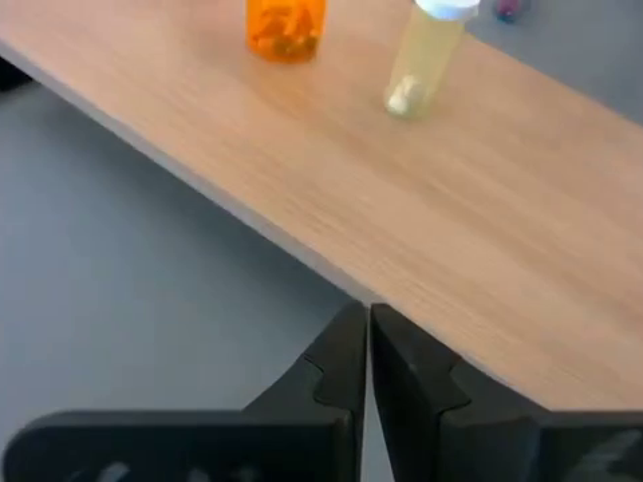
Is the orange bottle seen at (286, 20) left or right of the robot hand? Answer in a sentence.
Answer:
To reach the orange bottle seen at (286, 20), the hand has to go left.
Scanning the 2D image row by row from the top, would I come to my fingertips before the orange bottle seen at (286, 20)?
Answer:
No.
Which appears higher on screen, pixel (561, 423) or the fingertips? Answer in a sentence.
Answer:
The fingertips are higher in the photo.
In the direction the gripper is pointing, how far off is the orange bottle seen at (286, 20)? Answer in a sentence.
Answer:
The forward offset of the orange bottle seen at (286, 20) from the gripper's fingertips along the gripper's axis is 136 millimeters.
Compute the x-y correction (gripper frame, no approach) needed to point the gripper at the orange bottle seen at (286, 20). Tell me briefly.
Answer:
Go 31 millimeters left and 86 millimeters up.
